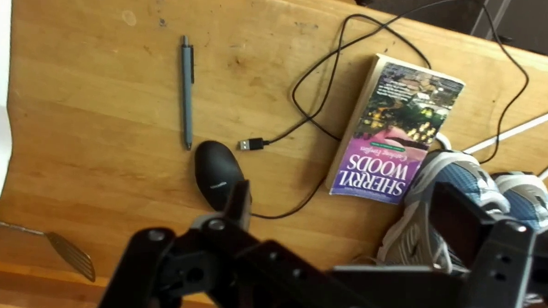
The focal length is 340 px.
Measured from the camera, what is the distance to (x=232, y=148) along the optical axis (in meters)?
0.441

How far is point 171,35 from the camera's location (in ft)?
1.254

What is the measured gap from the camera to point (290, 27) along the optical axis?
37.9cm

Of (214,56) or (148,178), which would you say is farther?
(148,178)

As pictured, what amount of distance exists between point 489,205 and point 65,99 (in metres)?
0.500

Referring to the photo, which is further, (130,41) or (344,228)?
(344,228)

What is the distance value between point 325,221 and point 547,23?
80.9 centimetres

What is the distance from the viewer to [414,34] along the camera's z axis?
38.4cm

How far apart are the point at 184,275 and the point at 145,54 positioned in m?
0.340

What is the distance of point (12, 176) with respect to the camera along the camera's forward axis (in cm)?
45.7

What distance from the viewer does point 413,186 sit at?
17.18 inches

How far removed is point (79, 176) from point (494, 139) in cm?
55.1

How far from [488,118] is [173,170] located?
413 mm

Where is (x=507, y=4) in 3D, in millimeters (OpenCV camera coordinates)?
(671, -430, 969)

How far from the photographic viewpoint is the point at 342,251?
513 millimetres

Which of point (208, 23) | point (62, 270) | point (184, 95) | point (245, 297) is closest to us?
point (245, 297)

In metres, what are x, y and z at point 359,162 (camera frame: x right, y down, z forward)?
(0.103, 0.010, 0.403)

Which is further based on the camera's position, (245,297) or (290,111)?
(290,111)

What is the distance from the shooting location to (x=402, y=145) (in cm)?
40.0

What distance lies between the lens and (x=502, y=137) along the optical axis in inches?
17.00

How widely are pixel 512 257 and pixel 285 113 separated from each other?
34.3cm

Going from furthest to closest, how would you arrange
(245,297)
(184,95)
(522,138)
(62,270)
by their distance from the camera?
1. (62,270)
2. (522,138)
3. (184,95)
4. (245,297)

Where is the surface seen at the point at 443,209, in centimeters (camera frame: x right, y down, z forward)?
(7.5, 2.4, 14.8)
